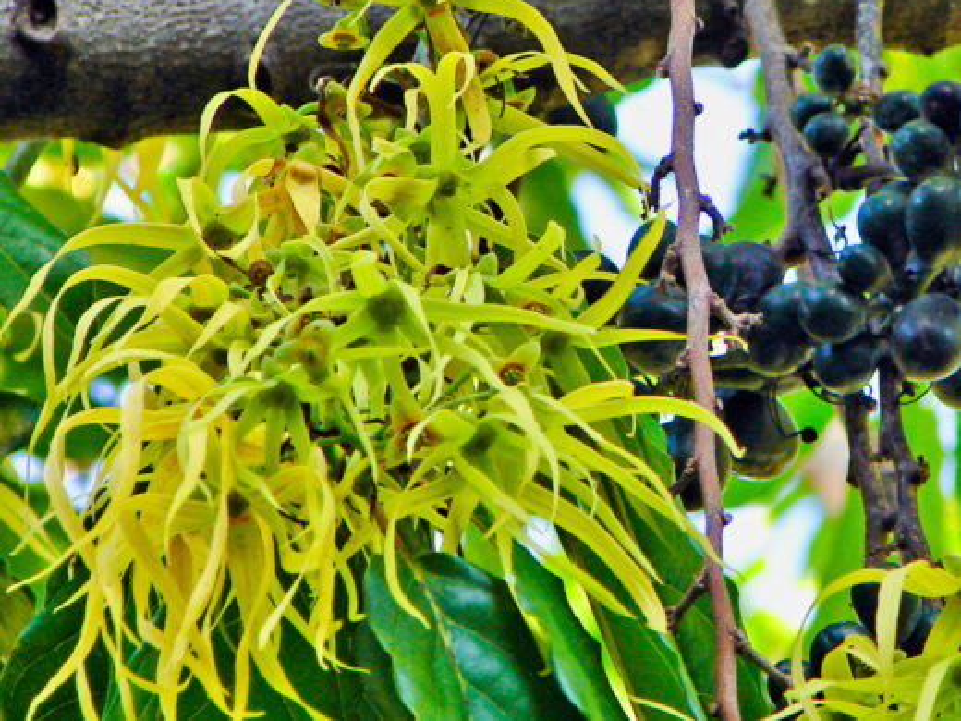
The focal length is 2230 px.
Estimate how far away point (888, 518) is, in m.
0.45
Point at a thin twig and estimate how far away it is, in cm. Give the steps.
Position in the image: (902, 464)
Endpoints: (886, 361), (917, 559)
Size in the image = √((917 − 886)² + (559 − 361)²) = 200 px
Physical size ≈ 4.1 cm
Distance = focal length × physical size / size in the image = 2230 × 4.1 / 200 = 45.7 cm
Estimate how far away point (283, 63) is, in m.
0.57
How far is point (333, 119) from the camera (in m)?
0.45
